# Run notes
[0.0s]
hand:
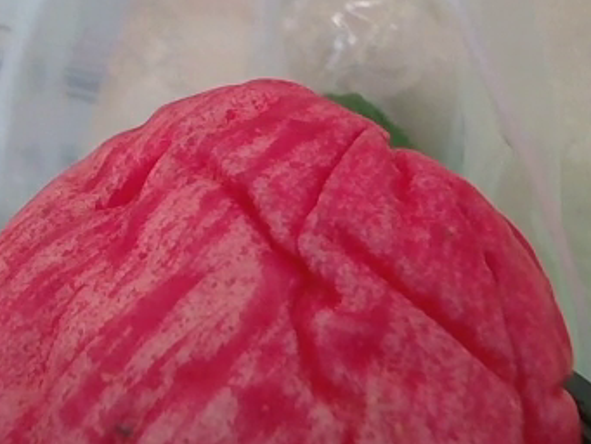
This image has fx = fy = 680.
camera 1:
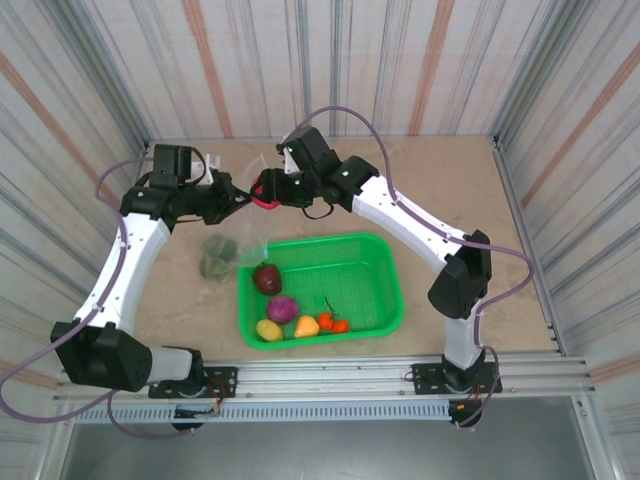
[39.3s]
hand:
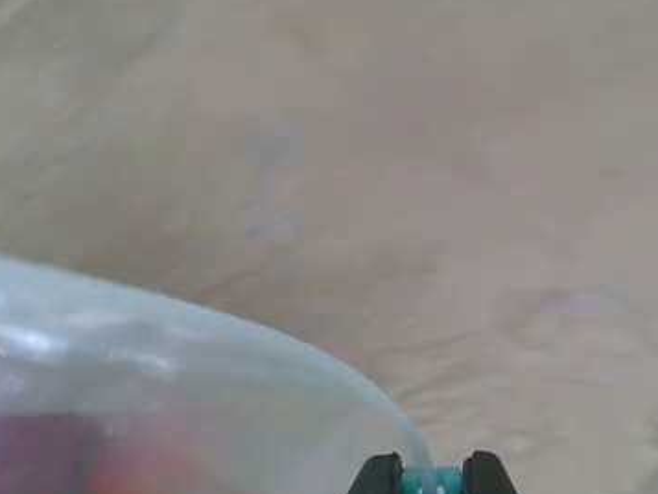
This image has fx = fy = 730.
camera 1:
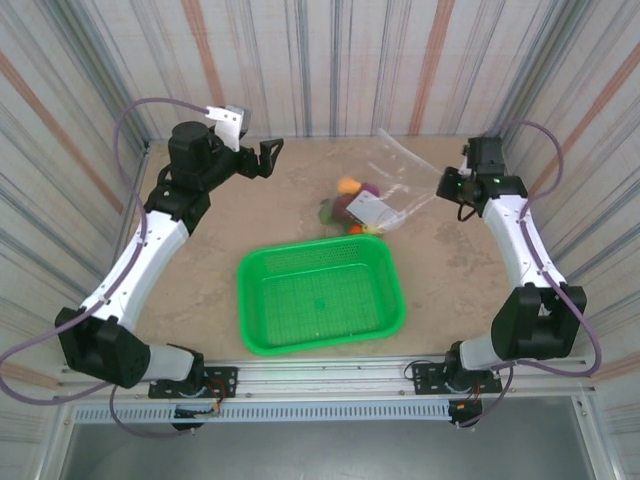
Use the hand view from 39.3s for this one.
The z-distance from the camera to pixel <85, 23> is 42.3 centimeters.
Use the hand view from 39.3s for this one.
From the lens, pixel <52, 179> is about 40.5 centimeters away.
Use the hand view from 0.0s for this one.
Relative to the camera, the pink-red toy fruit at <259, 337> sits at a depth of 6.7 centimeters.
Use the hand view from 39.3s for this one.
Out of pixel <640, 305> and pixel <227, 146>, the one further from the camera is pixel <227, 146>.
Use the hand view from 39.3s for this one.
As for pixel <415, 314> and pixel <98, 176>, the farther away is pixel <98, 176>.
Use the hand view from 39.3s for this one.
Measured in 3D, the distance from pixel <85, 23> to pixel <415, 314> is 25.5 centimeters.
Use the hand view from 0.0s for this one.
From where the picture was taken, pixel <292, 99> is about 9.1 centimeters away.
